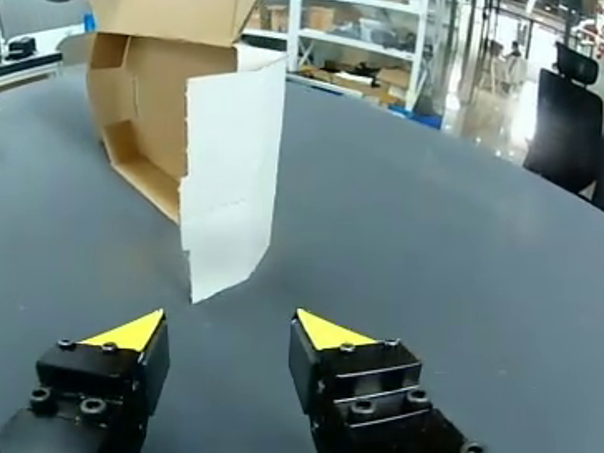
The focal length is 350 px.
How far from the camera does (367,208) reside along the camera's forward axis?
32.3 centimetres

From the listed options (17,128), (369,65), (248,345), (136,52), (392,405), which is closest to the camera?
(392,405)

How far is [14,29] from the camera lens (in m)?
1.707

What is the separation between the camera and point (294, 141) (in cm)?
43.1

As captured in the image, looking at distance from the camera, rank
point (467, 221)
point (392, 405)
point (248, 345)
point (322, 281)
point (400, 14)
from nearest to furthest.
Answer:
point (392, 405), point (248, 345), point (322, 281), point (467, 221), point (400, 14)

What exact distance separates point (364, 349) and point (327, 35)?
2962 mm

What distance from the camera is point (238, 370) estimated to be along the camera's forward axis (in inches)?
6.69

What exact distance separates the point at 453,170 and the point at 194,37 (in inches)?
14.88

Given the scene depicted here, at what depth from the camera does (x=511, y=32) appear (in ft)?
10.628

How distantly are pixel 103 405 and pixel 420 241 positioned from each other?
0.895 ft

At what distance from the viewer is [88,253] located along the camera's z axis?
215mm

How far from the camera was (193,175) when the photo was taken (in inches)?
5.98

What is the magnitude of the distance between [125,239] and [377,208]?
22.2 centimetres

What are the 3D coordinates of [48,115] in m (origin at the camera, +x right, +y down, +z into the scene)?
(-0.393, -0.172, 0.424)

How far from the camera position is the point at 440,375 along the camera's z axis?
7.19 inches

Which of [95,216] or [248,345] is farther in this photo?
[95,216]

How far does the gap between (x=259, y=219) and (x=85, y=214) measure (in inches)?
6.05

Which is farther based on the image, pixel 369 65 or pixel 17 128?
pixel 369 65

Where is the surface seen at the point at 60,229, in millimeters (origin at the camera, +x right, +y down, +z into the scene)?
(-188, 6, 228)

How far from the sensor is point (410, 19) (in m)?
2.313

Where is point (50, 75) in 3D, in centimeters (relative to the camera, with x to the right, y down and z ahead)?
(-103.5, -63.0, 108.7)

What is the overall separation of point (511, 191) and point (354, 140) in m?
0.234

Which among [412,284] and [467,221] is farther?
[467,221]
